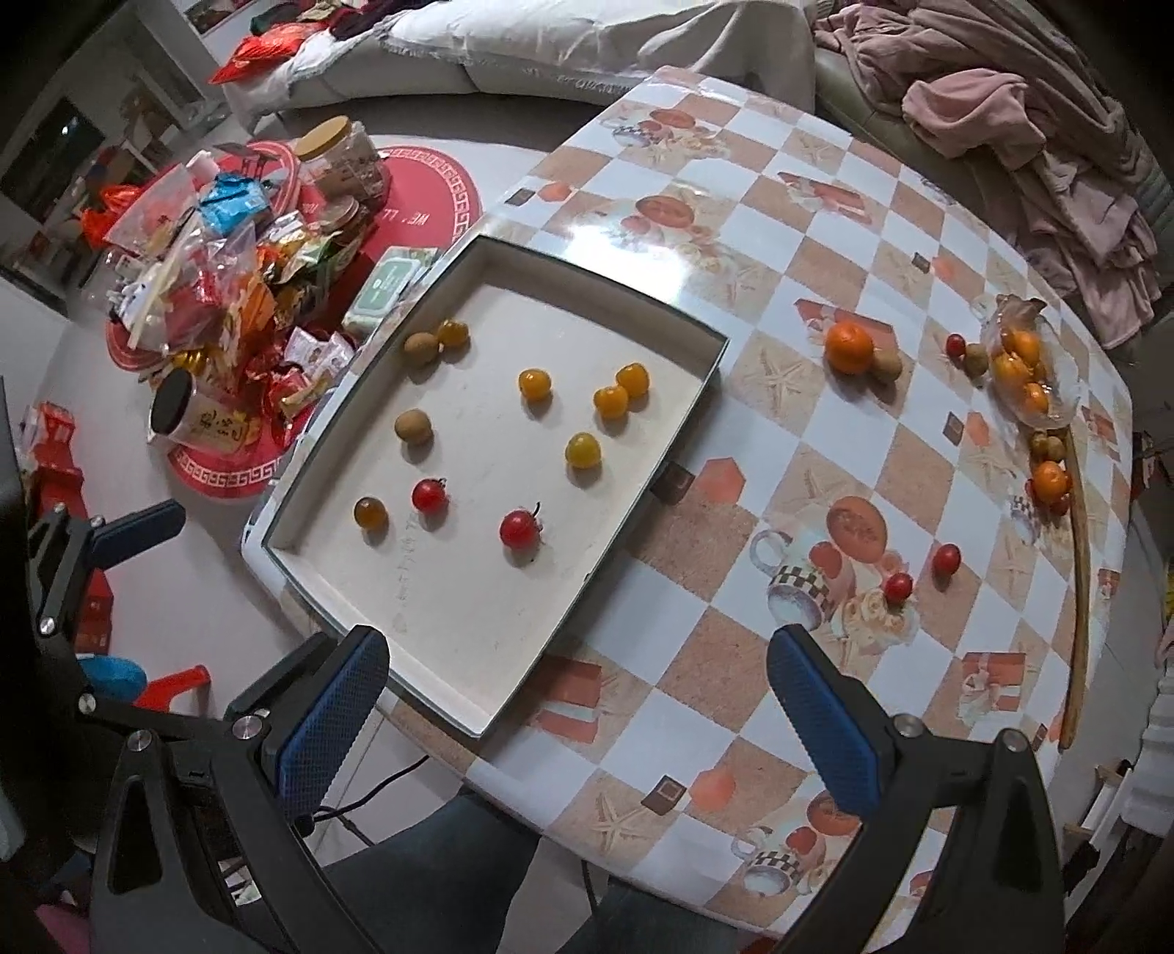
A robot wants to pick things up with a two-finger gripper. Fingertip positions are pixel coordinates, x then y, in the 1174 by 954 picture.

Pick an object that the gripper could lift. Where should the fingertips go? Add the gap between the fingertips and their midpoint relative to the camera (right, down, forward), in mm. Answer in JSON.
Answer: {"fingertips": [[400, 456], [439, 406]], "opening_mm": 45, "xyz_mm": [-110, -50, 302]}

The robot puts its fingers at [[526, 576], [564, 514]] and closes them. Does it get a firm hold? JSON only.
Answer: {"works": false, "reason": "slips"}

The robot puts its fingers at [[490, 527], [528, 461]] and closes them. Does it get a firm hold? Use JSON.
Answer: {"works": false, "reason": "slips"}

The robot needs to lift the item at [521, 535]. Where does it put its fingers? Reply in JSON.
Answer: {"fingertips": [[505, 563], [542, 501]]}

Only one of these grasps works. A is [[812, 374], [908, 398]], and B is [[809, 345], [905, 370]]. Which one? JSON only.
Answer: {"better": "B", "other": "slips"}

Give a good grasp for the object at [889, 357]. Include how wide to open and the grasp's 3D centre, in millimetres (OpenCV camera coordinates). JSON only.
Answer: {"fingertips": [[852, 316], [855, 404]], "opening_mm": 78, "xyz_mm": [208, -107, 279]}

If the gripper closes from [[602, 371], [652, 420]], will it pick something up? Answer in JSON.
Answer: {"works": true}

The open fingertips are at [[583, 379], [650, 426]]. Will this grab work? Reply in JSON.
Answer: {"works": true}

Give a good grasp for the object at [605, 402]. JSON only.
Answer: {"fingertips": [[600, 378], [646, 417]]}

